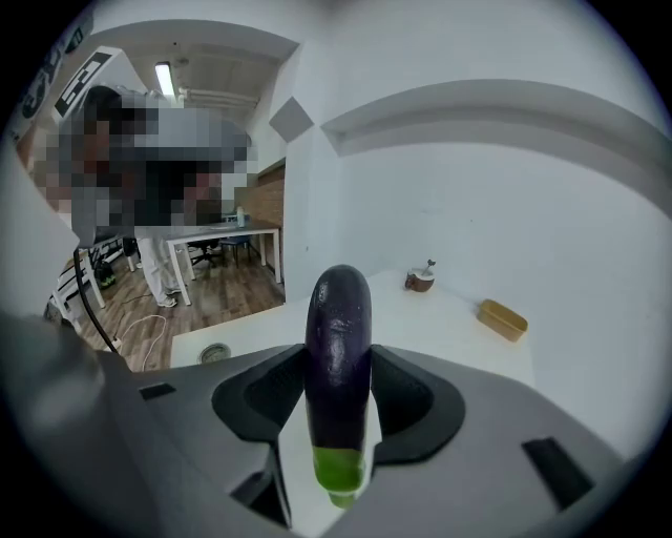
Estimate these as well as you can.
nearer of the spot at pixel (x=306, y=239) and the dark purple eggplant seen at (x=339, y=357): the dark purple eggplant seen at (x=339, y=357)
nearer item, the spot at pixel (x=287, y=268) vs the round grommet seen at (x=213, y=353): the round grommet seen at (x=213, y=353)
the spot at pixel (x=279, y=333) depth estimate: 0.331m
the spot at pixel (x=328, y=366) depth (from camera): 0.093m
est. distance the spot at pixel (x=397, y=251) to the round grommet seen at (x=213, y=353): 0.786m
